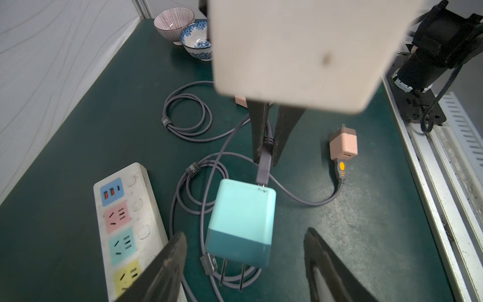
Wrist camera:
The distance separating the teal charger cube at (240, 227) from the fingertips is 0.3in.
